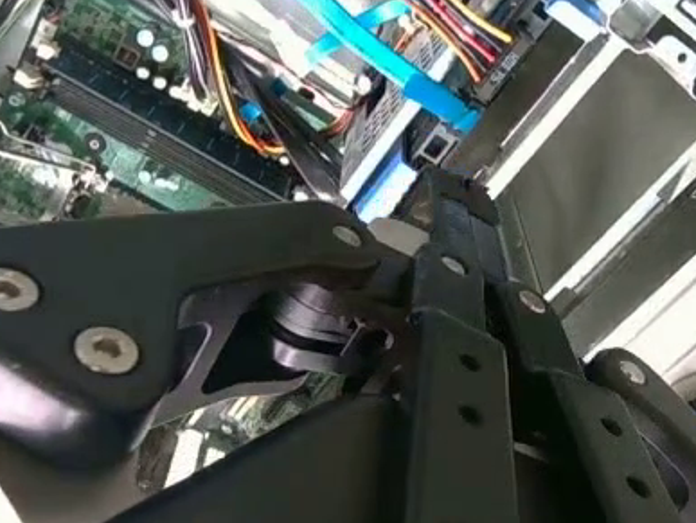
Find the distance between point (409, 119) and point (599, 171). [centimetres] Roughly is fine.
About 11 cm, straight-line.
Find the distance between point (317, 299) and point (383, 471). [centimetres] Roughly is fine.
About 3 cm, straight-line.
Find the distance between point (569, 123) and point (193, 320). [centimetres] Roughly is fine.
About 31 cm, straight-line.
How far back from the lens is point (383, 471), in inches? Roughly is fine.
Its depth is about 3 in.
